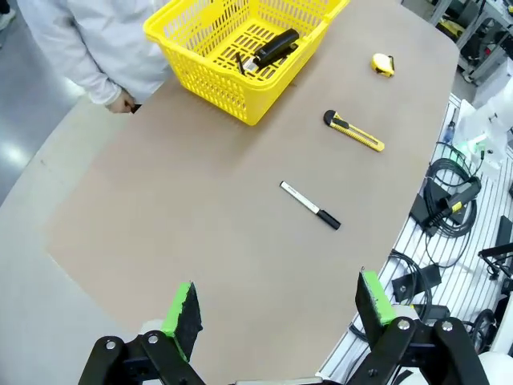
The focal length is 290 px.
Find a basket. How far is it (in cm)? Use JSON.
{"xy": [200, 35], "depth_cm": 53.8}
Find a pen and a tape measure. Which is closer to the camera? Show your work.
Pen: at (284, 184), depth ~ 54.1 cm
Tape measure: at (381, 63), depth ~ 62.0 cm
Comparison: 54.1 < 62.0
Closer to the camera: pen
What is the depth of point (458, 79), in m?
1.78
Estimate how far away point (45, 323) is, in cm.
116.4
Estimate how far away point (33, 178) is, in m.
1.39
